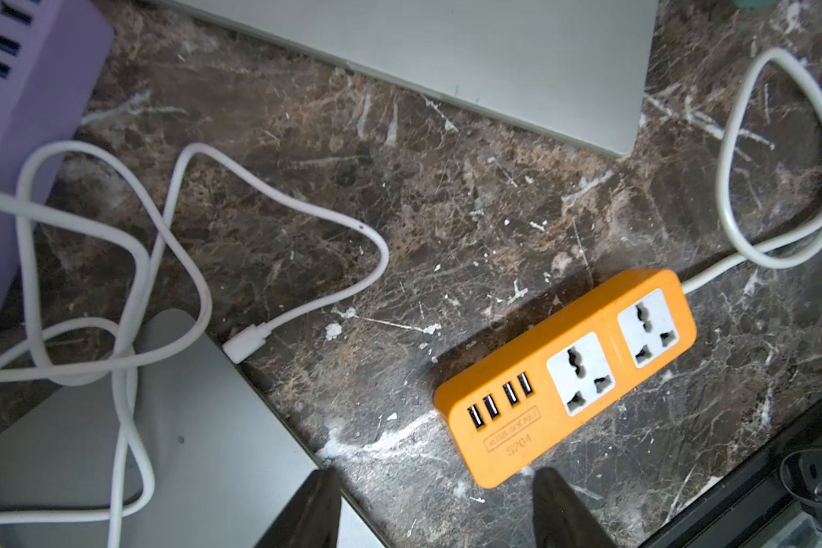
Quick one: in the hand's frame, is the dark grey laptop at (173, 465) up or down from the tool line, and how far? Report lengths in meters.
0.060 meters down.
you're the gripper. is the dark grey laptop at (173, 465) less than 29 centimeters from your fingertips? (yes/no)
Yes.
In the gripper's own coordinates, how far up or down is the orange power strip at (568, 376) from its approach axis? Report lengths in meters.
0.044 meters down.
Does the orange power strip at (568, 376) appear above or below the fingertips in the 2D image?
Above.
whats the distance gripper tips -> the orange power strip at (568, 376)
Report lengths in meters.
About 0.128 meters.
